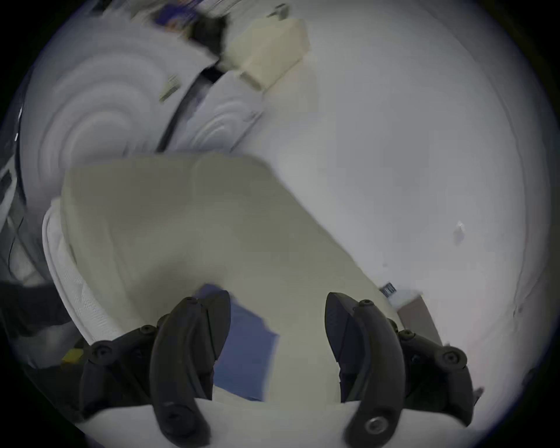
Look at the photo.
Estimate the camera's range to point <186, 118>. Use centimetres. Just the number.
51.9

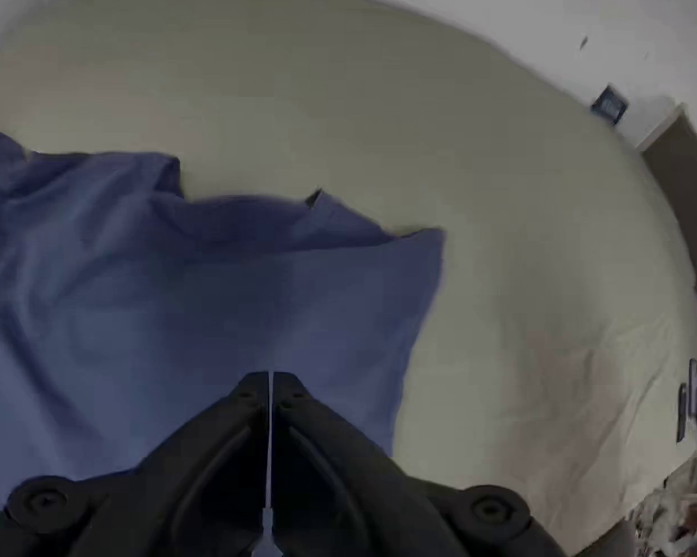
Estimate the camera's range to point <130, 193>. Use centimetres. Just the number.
22.6

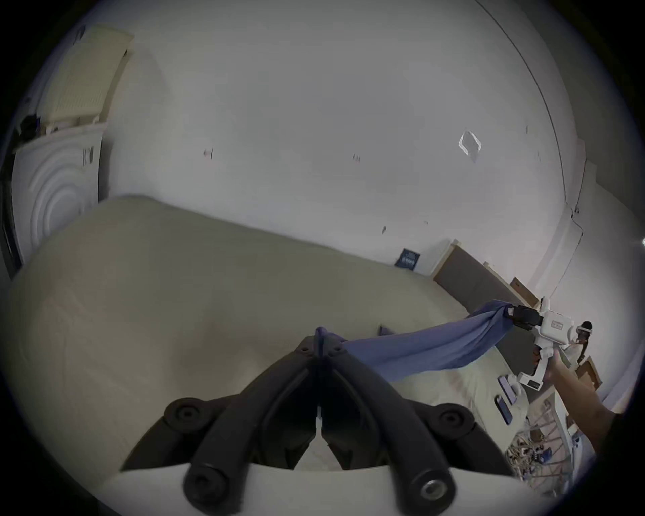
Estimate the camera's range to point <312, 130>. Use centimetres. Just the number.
70.3

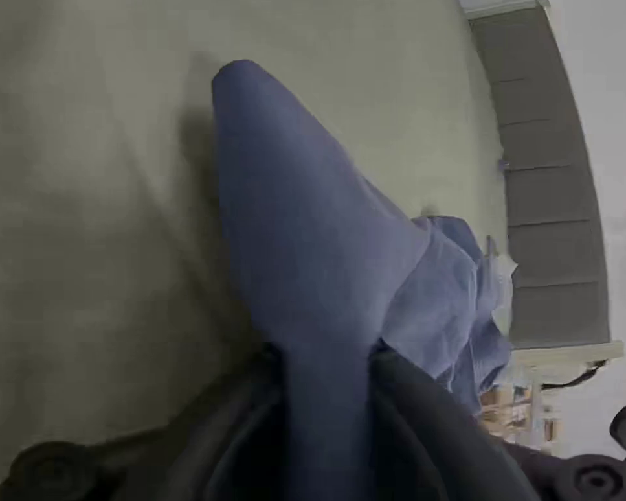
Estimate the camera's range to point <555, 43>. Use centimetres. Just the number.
90.0

